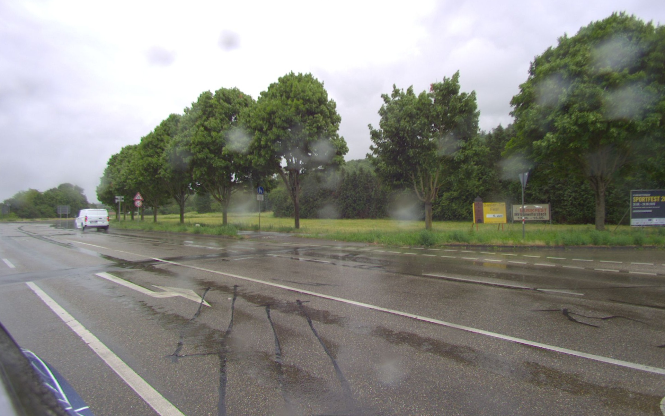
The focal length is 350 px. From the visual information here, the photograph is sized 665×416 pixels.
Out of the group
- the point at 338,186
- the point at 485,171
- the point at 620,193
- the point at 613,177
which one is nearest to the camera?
the point at 613,177

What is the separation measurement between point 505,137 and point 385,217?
771 inches

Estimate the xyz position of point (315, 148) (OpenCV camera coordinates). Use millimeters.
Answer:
(-785, -3612, 22092)

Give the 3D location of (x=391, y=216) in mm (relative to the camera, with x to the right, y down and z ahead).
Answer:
(9894, 1429, 52912)

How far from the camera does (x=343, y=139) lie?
24.0 meters

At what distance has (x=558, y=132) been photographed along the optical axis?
19.5m

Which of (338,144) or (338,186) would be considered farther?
(338,186)

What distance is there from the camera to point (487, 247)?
14456 mm

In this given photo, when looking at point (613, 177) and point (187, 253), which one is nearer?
point (187, 253)

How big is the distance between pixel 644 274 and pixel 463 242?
23.3ft

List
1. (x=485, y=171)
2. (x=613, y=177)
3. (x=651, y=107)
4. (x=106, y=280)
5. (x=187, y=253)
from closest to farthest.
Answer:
1. (x=106, y=280)
2. (x=187, y=253)
3. (x=651, y=107)
4. (x=613, y=177)
5. (x=485, y=171)

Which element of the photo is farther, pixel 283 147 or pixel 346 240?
pixel 283 147

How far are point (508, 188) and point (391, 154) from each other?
27916 mm

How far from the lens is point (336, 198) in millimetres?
64026

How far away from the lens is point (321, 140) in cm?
2217

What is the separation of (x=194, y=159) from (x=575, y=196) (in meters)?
37.6

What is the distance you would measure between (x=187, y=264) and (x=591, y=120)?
60.2ft

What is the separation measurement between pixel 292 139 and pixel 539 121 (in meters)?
14.2

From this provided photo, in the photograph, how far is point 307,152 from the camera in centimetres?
2264

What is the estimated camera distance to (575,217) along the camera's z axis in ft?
117

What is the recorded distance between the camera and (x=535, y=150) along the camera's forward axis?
21212mm

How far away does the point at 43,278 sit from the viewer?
7873mm

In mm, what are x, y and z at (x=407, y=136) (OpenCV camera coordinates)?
(4446, -3805, 19150)
